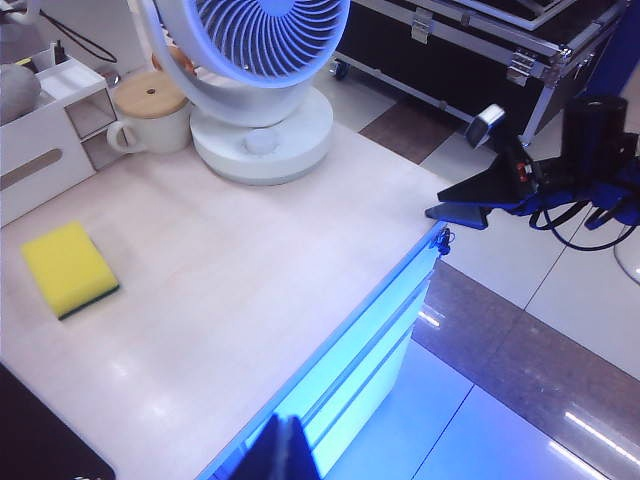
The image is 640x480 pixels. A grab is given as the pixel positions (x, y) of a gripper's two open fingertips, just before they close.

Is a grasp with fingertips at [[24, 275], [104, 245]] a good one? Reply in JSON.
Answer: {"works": true}

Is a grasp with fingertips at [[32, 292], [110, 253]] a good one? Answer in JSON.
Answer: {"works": true}

